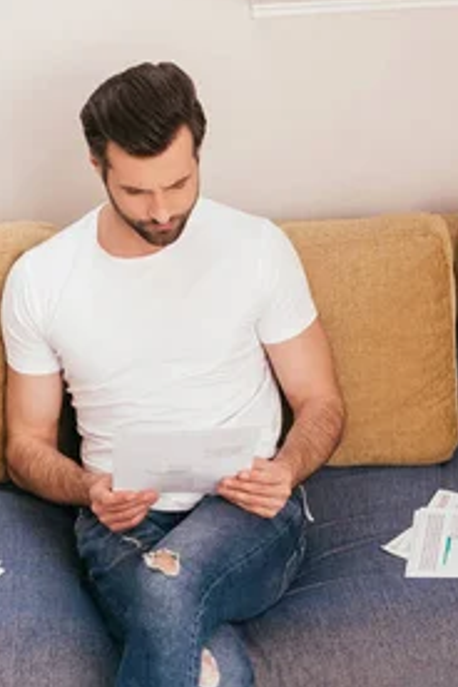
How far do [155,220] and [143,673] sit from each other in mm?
669

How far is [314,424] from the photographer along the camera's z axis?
2.77 metres

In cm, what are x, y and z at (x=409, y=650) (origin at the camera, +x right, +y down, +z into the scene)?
(26, 44, 247)

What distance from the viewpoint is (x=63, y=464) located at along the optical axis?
2.76 m

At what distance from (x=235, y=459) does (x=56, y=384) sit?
1.41 feet

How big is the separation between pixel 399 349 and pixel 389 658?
68 cm

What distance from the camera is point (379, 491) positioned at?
2924 millimetres

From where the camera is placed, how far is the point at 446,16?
327 cm

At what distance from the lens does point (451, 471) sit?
2990mm

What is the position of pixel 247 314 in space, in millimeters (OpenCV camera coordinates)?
(29, -45, 2736)

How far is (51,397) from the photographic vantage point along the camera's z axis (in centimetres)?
283

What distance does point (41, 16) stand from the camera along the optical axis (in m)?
3.20

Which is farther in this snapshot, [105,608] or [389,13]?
[389,13]

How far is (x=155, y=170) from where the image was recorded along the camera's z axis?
253 cm

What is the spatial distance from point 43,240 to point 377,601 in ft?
2.97

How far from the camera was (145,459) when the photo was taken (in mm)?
2503

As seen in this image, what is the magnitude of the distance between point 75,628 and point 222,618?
0.22 metres

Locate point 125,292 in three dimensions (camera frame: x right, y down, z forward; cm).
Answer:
(-16, -8, 271)

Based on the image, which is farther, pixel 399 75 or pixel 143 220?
pixel 399 75

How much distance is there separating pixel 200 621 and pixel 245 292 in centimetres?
58
